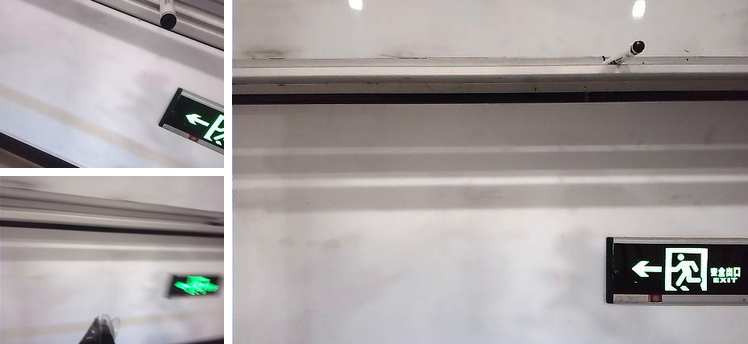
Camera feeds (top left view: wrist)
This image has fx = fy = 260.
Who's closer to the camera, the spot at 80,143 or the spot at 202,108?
Looks like the spot at 202,108.
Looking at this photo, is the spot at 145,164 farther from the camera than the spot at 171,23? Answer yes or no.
Yes
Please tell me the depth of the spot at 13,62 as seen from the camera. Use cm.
Estimated at 93.8 cm.
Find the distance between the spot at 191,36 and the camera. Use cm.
Approximately 29.8 cm.
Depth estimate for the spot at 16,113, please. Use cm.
The depth is 109.0 cm.
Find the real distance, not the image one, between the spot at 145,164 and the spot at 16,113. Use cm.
Around 55.9 cm, point to point.
